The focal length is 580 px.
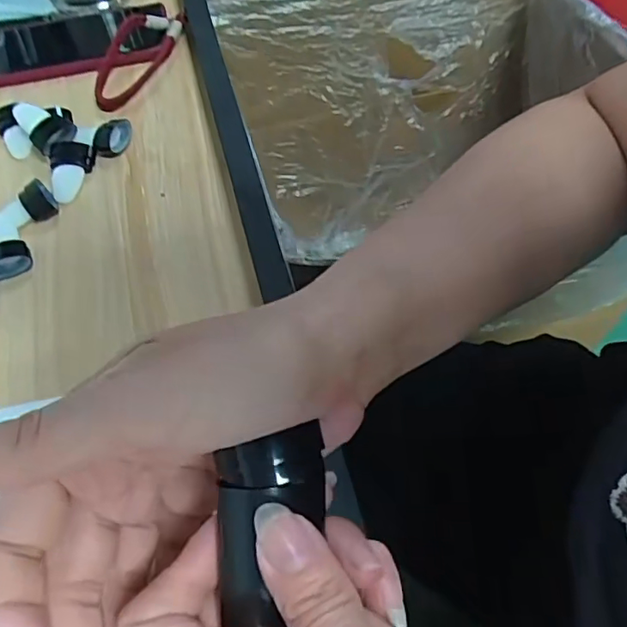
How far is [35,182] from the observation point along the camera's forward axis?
435 mm

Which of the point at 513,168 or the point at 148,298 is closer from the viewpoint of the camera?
the point at 513,168

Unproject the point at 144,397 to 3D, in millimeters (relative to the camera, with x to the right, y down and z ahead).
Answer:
(-46, 23, 156)

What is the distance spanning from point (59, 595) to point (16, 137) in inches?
16.02

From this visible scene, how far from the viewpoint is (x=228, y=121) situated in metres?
0.454

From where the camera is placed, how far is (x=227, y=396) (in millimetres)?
160

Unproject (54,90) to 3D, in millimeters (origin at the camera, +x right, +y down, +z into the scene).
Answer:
(-232, -200, 516)

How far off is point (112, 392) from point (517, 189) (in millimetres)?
201

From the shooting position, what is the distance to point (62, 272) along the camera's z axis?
0.406m

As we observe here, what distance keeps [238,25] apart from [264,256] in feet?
1.427

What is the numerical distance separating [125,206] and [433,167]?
0.582 meters

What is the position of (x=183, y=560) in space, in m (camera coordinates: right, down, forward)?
(-0.040, 0.076, 0.178)

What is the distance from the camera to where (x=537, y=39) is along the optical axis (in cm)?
81.8

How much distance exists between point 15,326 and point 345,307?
289 millimetres

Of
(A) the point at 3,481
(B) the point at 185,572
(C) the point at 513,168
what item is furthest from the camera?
(C) the point at 513,168

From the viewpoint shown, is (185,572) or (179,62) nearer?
(185,572)

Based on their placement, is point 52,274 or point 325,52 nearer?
point 52,274

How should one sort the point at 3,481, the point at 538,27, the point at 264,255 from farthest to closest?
the point at 538,27 > the point at 264,255 > the point at 3,481

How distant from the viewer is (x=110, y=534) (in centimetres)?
19.2

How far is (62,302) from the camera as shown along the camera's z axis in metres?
0.396

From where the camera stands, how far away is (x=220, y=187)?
1.414 feet

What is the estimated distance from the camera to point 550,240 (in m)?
0.264

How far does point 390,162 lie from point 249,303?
561mm
